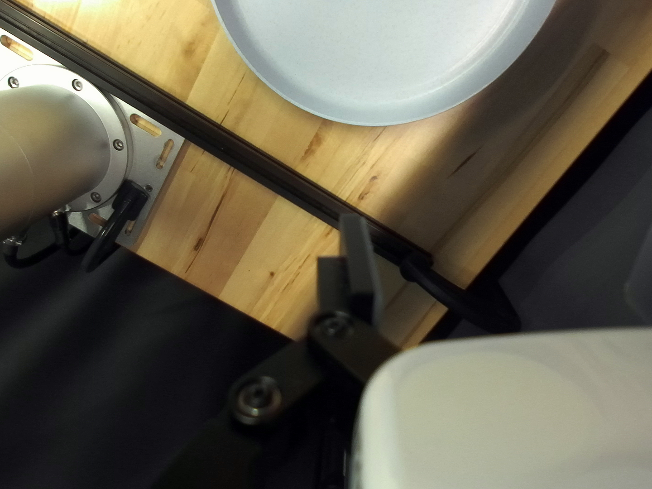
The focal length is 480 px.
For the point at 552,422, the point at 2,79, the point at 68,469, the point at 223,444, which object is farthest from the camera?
the point at 2,79

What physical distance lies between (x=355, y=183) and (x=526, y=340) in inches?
13.46

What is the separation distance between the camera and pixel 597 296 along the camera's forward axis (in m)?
0.384

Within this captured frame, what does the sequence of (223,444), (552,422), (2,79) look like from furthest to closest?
(2,79) > (223,444) > (552,422)

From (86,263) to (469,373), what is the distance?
0.429m

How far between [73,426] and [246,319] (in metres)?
0.180

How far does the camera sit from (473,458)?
0.063 meters

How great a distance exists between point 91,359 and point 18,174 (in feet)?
0.661

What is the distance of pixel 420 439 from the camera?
66 mm

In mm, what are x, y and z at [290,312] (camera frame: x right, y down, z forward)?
(-35, 66, 468)

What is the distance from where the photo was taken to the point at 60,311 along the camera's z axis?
446mm

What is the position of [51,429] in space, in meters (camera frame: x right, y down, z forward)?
(-0.220, 0.148, 0.376)

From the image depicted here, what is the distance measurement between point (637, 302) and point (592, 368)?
0.093 m

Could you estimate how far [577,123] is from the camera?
0.383 metres

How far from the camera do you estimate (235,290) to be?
46.3 cm

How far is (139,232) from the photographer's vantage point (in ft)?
1.452

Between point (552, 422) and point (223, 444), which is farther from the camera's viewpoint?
point (223, 444)

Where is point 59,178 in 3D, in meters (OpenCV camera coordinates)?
(-0.191, -0.048, 0.335)

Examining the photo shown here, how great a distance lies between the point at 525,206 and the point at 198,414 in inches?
13.20

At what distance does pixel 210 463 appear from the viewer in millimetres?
83

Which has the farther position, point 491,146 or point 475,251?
point 475,251

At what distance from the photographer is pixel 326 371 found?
98 millimetres

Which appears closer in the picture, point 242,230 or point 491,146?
point 491,146
